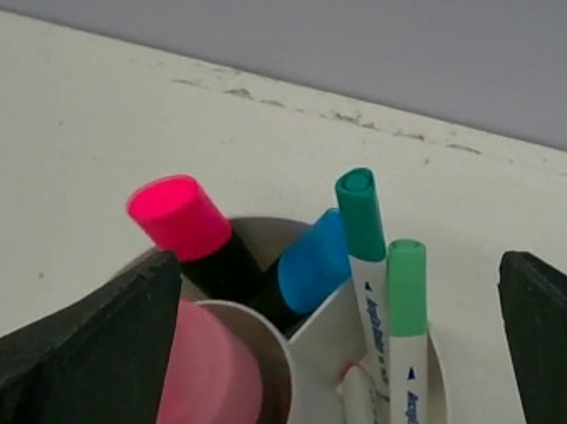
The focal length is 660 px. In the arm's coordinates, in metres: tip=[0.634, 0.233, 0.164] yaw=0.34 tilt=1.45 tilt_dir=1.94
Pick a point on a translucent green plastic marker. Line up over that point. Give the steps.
Translucent green plastic marker: at (408, 260)
Going straight down, the gripper lands at: (387, 371)
Error right in the image ~ 0.011 m
Error up in the image ~ 0.029 m
Image right, in the arm's axes = (cos(yaw), sin(yaw)) = (cos(0.34), sin(0.34)) = (0.943, 0.333)
Image up, in the arm's axes = (-sin(yaw), cos(yaw)) = (-0.333, 0.943)
Move = error right * image right + error up * image up = 0.011 * (0.943, 0.333) + 0.029 * (-0.333, 0.943) = (0.001, 0.031) m
New position = tip + move = (0.634, 0.233) + (0.001, 0.031) = (0.635, 0.264) m
Length of the move = sqrt(0.001**2 + 0.031**2) = 0.031 m
Lined up to begin with (within 0.02 m)? 0.031 >= 0.02, so no
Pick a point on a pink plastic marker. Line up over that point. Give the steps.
Pink plastic marker: at (173, 210)
Going straight down, the gripper lands at: (387, 371)
Error right in the image ~ -0.064 m
Error up in the image ~ 0.048 m
Image right, in the arm's axes = (cos(yaw), sin(yaw)) = (cos(0.34), sin(0.34)) = (0.943, 0.333)
Image up, in the arm's axes = (-sin(yaw), cos(yaw)) = (-0.333, 0.943)
Move = error right * image right + error up * image up = -0.064 * (0.943, 0.333) + 0.048 * (-0.333, 0.943) = (-0.076, 0.024) m
New position = tip + move = (0.634, 0.233) + (-0.076, 0.024) = (0.558, 0.257) m
Length of the move = sqrt((-0.076)**2 + 0.024**2) = 0.080 m
Lined up to begin with (within 0.02 m)? 0.080 >= 0.02, so no
